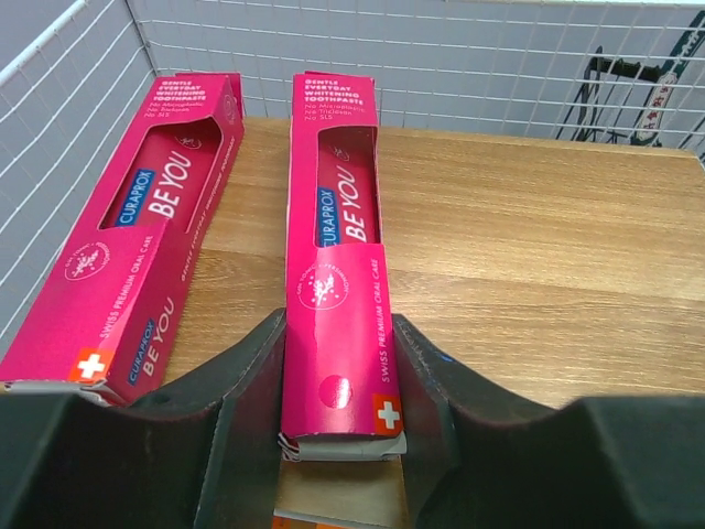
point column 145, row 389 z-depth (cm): 14.0
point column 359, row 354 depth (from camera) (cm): 11.8
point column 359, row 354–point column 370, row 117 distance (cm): 10.9
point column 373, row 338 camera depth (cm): 12.1
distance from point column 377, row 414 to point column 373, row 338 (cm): 2.1
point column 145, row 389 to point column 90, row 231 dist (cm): 5.8
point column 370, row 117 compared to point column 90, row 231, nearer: point column 90, row 231
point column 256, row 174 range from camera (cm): 21.5
